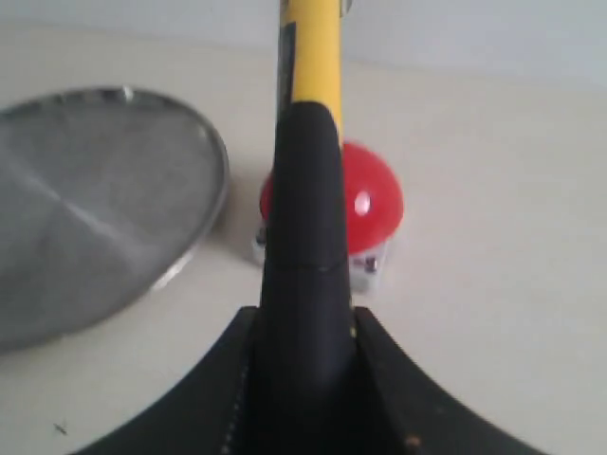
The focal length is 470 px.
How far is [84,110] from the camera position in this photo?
431 mm

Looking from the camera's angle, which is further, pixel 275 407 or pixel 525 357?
pixel 525 357

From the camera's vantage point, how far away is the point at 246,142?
0.40 metres

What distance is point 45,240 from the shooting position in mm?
341

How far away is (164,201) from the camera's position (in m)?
0.36

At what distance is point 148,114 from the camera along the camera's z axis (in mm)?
415

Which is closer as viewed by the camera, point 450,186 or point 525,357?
point 525,357

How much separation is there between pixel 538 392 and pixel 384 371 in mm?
212

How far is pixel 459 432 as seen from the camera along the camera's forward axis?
0.217 feet

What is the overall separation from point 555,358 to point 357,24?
31.7 centimetres

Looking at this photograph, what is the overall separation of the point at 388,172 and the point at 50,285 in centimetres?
23.4

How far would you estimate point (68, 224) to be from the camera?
0.35 meters

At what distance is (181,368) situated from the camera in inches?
10.74

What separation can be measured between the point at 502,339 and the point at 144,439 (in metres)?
0.25

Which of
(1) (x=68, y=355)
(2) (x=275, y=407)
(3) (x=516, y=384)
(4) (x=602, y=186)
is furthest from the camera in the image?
(4) (x=602, y=186)

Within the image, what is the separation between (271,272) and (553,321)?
244 millimetres

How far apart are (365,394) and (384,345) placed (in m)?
0.01

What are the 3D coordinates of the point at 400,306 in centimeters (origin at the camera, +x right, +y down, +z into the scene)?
(6.1, 6.0, 29.0)

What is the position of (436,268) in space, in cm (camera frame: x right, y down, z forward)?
(8.8, 3.9, 30.6)

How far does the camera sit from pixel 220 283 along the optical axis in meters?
0.31

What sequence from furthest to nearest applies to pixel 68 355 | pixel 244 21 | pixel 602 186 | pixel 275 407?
pixel 244 21 > pixel 602 186 > pixel 68 355 > pixel 275 407

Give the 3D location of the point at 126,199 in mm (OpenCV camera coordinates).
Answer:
(-135, -8, 362)

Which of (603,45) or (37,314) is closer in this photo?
(37,314)
